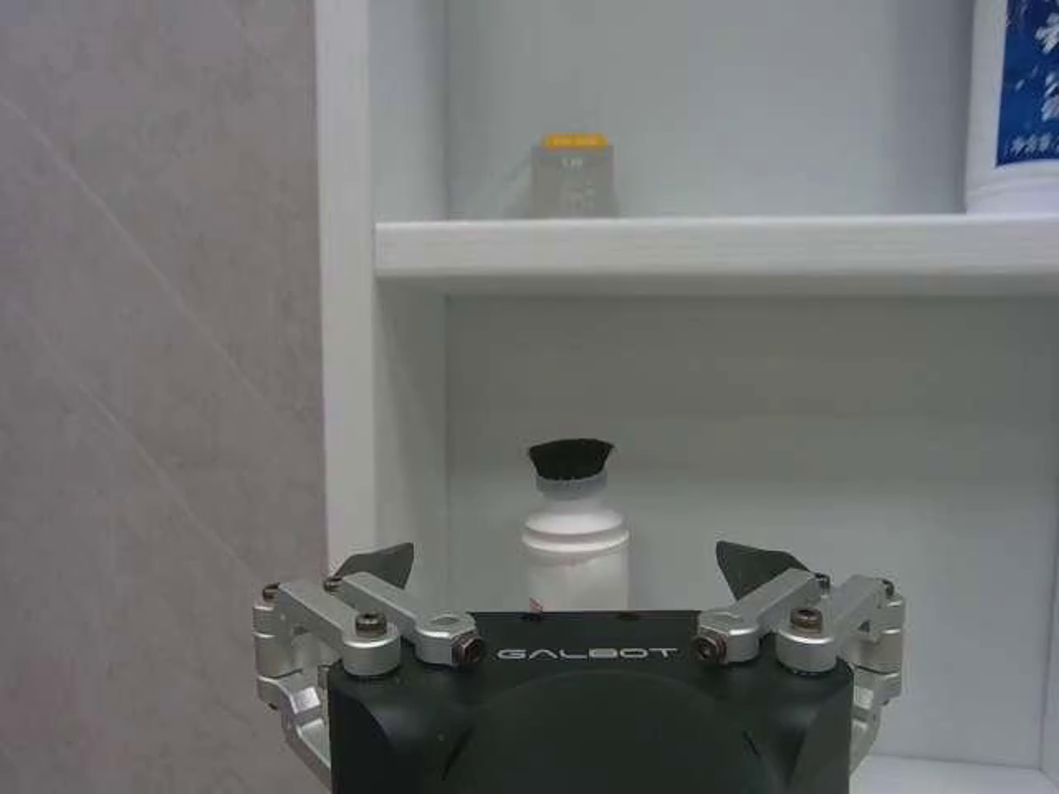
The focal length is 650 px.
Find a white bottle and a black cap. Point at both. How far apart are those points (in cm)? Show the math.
White bottle: pixel (575, 541), depth ≈ 22.7 cm
Black cap: pixel (568, 459), depth ≈ 23.2 cm
Offset in the image plane ≈ 2.9 cm
Depth offset = 23.2 − 22.7 = 0.5 cm
Total distance = √(offset in the image plane² + depth offset²) = √(2.9² + 0.5²) = 2.9 cm
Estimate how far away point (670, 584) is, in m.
0.294
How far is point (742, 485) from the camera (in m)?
0.285
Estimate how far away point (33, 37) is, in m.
0.315
